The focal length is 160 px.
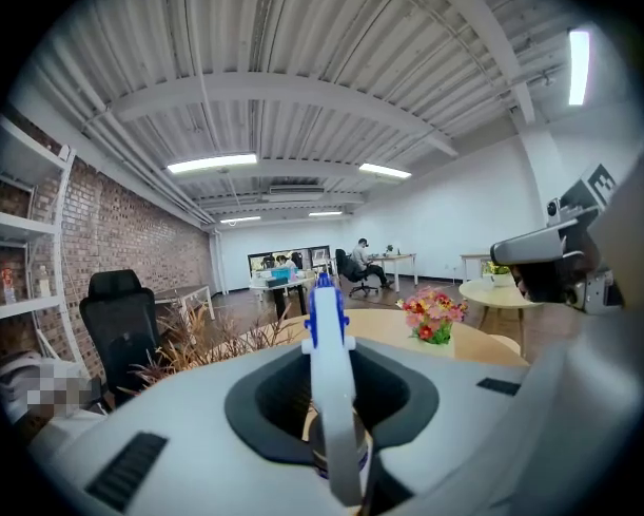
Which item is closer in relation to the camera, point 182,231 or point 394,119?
point 394,119

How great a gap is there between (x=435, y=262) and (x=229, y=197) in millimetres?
5294

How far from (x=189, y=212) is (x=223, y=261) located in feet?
6.295

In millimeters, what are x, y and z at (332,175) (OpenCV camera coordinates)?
(209, -1686, 3040)

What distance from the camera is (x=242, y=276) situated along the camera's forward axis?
490.9 cm

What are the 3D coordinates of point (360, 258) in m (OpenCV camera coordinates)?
(0.759, -0.001, 3.037)

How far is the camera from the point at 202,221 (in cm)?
392.2

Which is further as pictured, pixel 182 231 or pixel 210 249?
pixel 210 249

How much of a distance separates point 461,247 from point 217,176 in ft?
16.026

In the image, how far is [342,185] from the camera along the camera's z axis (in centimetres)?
420.6

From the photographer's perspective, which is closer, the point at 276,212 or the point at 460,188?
the point at 460,188

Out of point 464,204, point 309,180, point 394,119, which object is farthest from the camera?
point 309,180

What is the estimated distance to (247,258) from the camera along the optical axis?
490.7 cm

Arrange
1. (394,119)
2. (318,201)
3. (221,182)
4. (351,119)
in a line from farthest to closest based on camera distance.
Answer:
(318,201) → (221,182) → (351,119) → (394,119)

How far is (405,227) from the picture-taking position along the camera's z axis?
3839 mm

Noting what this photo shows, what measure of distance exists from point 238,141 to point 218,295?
4227 mm

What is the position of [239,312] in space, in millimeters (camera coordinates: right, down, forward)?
(-1656, 1098, 2912)

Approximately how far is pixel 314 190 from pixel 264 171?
1458mm

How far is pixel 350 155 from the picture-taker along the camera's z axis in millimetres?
2850

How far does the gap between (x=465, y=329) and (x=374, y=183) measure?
4703mm

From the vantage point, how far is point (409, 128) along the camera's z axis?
5.503 feet

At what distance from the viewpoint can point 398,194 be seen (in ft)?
12.554

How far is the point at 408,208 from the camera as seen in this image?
3661 mm
